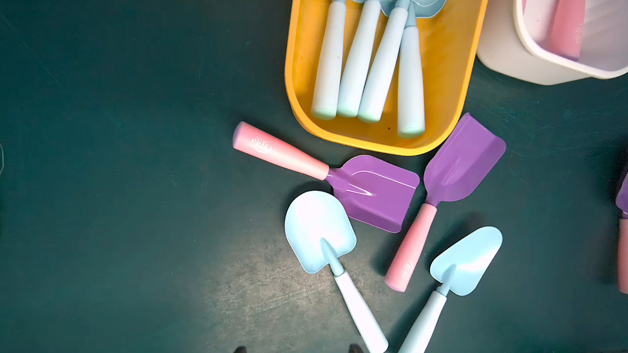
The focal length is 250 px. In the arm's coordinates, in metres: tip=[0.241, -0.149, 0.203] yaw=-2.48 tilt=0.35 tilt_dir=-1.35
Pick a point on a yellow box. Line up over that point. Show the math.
Yellow box: at (450, 31)
Where the gripper would land: (272, 221)
Error right in the picture ≈ 0.173 m
Error up in the picture ≈ 0.181 m
Picture right, in the arm's axes = (cos(yaw), sin(yaw)) = (cos(-2.48), sin(-2.48)) = (-0.789, -0.614)
Picture up, in the arm's axes = (-sin(yaw), cos(yaw)) = (0.614, -0.789)
Move = error right × picture right + error up × picture up = 0.173 × (-0.789, -0.614) + 0.181 × (0.614, -0.789) = (-0.025, -0.249) m
Goal = tip + move = (0.241, -0.149) + (-0.025, -0.249) = (0.216, -0.398) m
Distance to move = √((-0.025)² + (-0.249)²) = 0.250 m
Lined up before moving (within 0.02 m)? 0.250 ≥ 0.02, so no
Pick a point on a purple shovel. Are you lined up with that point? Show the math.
Purple shovel: at (472, 149)
Where the gripper would land: (272, 221)
Error right in the picture ≈ 0.236 m
Error up in the picture ≈ 0.076 m
Picture right, in the arm's axes = (cos(yaw), sin(yaw)) = (cos(-2.48), sin(-2.48)) = (-0.789, -0.614)
Picture up, in the arm's axes = (-sin(yaw), cos(yaw)) = (0.614, -0.789)
Move = error right × picture right + error up × picture up = 0.236 × (-0.789, -0.614) + 0.076 × (0.614, -0.789) = (-0.140, -0.205) m
Goal = tip + move = (0.241, -0.149) + (-0.140, -0.205) = (0.101, -0.354) m
Distance to move = √((-0.140)² + (-0.205)²) = 0.248 m
Lined up (within 0.02 m)? 0.248 ≥ 0.02, so no
